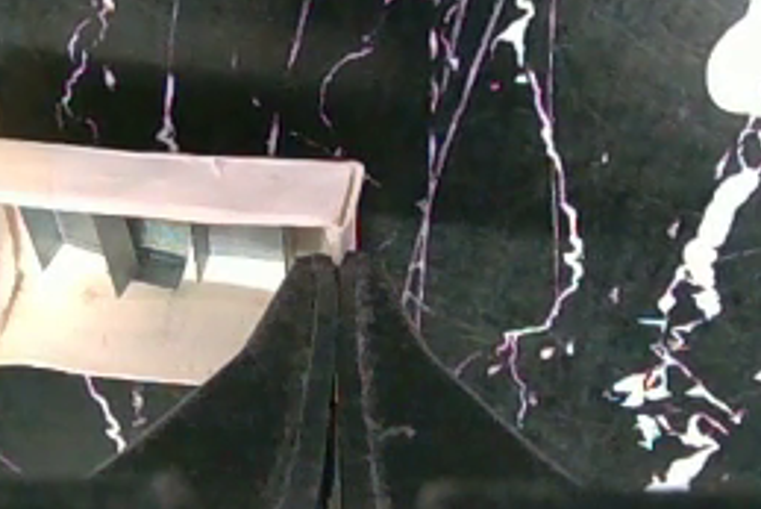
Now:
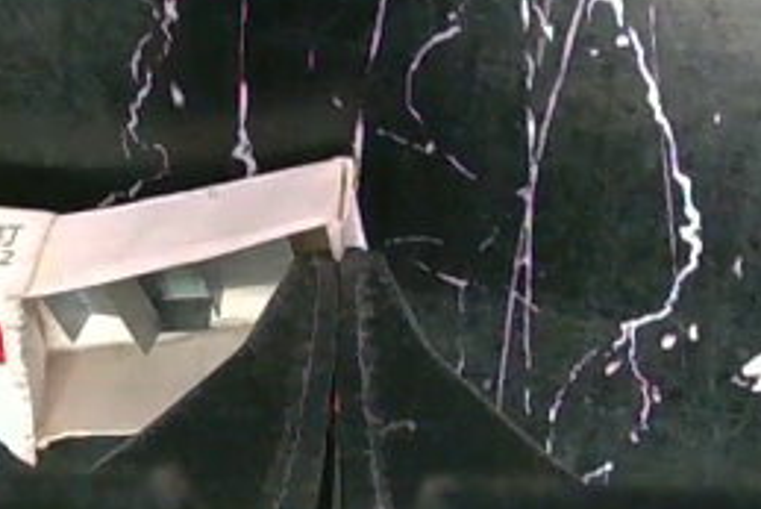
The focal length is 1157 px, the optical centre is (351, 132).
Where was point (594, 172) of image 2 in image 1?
[488, 193]
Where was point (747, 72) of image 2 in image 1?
[635, 121]
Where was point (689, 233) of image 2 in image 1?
[571, 259]
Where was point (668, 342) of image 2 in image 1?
[546, 354]
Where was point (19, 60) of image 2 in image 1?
out of view
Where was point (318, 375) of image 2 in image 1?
on the gripper
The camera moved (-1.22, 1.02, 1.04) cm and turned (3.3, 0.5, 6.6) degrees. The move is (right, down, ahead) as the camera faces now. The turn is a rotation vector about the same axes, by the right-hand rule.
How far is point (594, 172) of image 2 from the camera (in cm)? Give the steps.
Same point in image 1: (488, 193)
Lens distortion: small
With the camera's turn undone = (488, 193) rotated by (-3.3, -0.5, -6.6) degrees = (488, 244)
Shift in x = 488 - 594 = -106 px
Pixels from centre = 488 - 351 = 137 px
Depth = (focal length * move right - pixels from centre * move ahead) / shift = (1157 * (-1.22) - 137 * 1.04) / (-106) = (-1411.54 - 142.48) / (-106) = -1554.02 / (-106) = 14.7 cm
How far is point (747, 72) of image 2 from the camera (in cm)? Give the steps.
Same point in image 1: (635, 121)
Lens distortion: small
With the camera's turn undone = (635, 121) rotated by (-3.3, -0.5, -6.6) degrees = (625, 156)
Shift in x = 625 - 747 = -122 px
Pixels from centre = 625 - 351 = 274 px
Depth = (focal length * move right - pixels from centre * move ahead) / shift = (1157 * (-1.22) - 274 * 1.04) / (-122) = (-1411.54 - 284.96) / (-122) = -1696.5 / (-122) = 13.9 cm
